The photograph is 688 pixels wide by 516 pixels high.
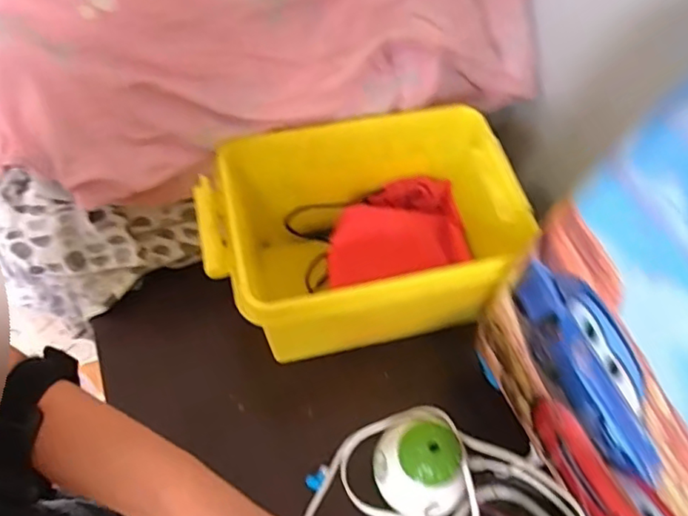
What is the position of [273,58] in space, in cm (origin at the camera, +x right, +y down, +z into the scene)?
(-6.6, -18.7, 55.0)

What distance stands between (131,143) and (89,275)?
165 mm

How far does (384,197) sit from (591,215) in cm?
33.7

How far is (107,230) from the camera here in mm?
603

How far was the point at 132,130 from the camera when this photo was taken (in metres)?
0.527

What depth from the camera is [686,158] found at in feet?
0.893

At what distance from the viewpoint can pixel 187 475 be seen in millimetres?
291

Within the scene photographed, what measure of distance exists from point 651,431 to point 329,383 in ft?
1.462

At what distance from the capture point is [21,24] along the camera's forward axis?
1.637 ft

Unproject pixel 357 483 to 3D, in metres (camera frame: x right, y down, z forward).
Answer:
(0.013, 0.214, 0.551)

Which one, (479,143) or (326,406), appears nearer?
(479,143)

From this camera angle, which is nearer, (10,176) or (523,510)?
(523,510)

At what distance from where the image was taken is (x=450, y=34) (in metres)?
0.565

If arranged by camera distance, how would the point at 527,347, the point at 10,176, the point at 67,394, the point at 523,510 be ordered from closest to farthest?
the point at 67,394 < the point at 527,347 < the point at 523,510 < the point at 10,176

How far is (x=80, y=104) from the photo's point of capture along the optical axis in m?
0.509

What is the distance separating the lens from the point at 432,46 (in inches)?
21.80

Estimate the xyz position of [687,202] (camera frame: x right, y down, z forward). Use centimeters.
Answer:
(16.2, -2.6, 27.4)

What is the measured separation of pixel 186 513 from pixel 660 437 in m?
0.266

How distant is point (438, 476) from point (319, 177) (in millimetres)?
323

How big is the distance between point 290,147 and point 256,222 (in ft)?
0.357

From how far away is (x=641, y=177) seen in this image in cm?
29.7

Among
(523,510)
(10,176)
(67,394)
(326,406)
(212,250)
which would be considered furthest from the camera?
(326,406)
